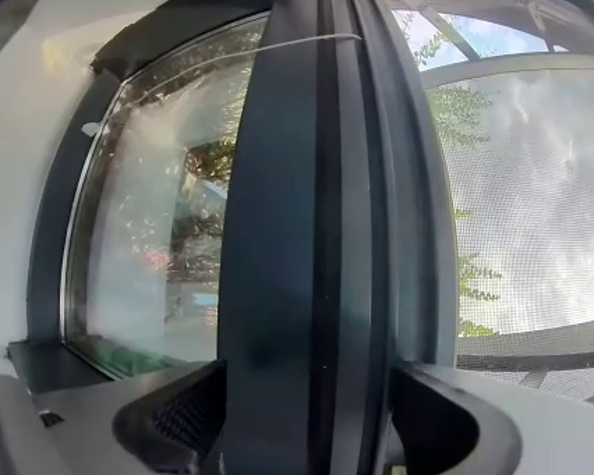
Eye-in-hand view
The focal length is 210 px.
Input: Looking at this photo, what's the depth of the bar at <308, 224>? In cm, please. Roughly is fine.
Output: Close to 11 centimetres.
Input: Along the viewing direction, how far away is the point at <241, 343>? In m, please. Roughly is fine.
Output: Roughly 0.11 metres.
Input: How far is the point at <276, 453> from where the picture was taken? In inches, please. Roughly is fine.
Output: I'd say 3 inches.
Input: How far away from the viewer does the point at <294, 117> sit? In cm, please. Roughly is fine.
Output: Its depth is about 13 centimetres.
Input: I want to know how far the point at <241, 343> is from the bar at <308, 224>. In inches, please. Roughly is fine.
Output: Just about 3 inches.
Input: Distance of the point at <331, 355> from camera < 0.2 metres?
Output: Yes
